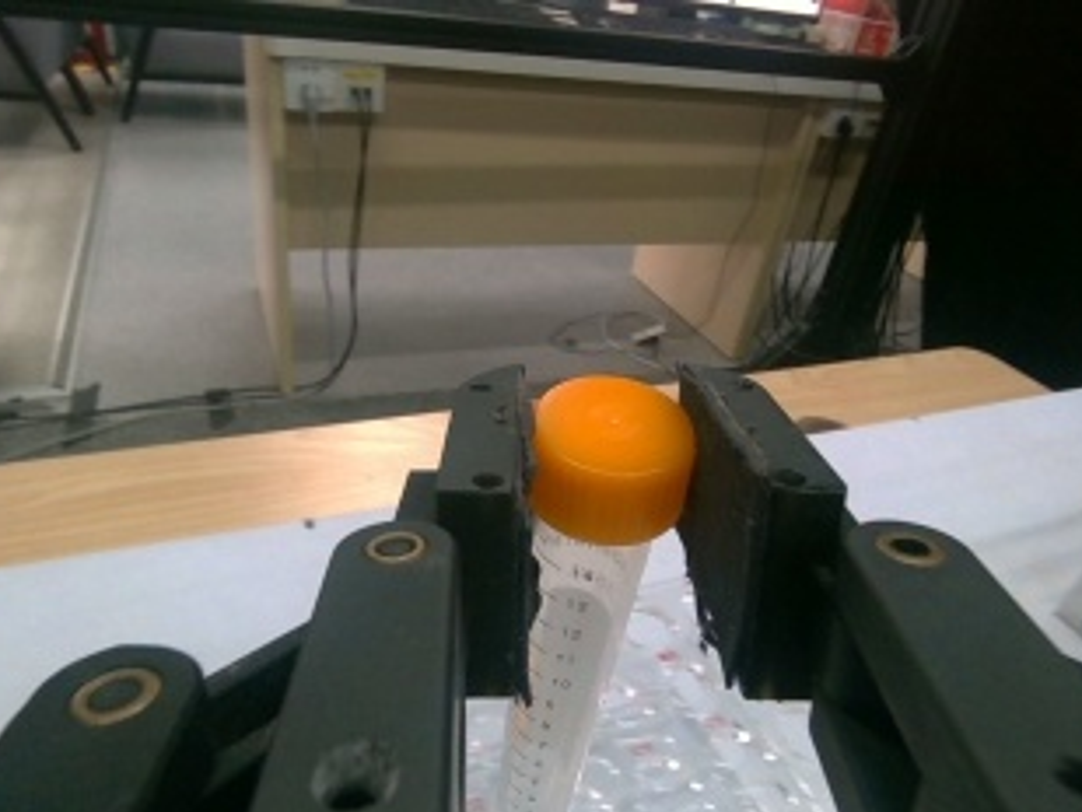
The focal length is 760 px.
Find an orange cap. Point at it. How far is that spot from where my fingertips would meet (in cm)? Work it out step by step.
Where the fingertips would meet: pixel (591, 433), depth ≈ 11.2 cm
Orange cap: pixel (614, 439), depth ≈ 9.8 cm
Forward = object depth - fingertip depth = 9.8 - 11.2 = -1.4 cm
Right of the fingertips ≈ 0.2 cm
Down from the fingertips ≈ 0.0 cm
Straight-line distance = √(forward² + right² + down²) = √((-1.4)² + 0.2² + 0.0²) = 1.4 cm
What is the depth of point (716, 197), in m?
1.693
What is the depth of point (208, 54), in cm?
313.7
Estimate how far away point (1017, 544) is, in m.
0.410
